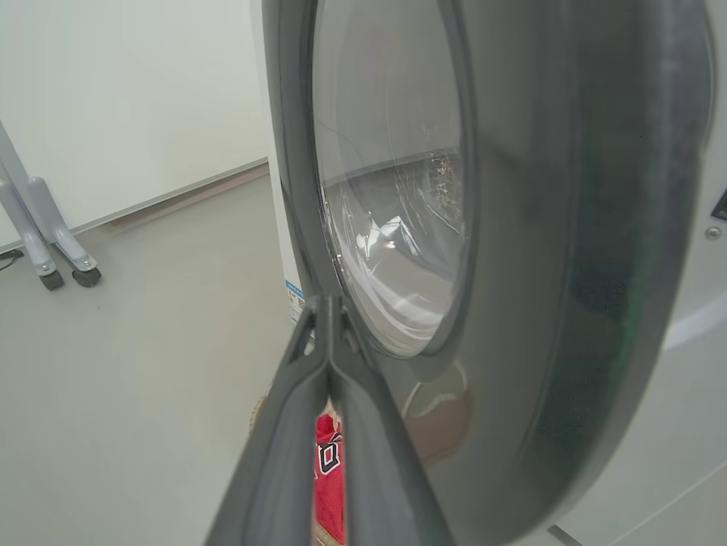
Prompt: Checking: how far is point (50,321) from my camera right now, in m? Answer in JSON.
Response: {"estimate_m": 0.647}

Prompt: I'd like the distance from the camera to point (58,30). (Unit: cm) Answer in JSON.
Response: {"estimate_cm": 64.9}

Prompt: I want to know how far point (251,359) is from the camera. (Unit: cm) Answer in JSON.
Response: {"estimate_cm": 60.3}

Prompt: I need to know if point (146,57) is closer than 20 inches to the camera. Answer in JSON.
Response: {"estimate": false}

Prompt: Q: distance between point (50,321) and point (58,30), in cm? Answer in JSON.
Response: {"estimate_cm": 58.2}

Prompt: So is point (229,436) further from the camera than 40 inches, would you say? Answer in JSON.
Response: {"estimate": false}

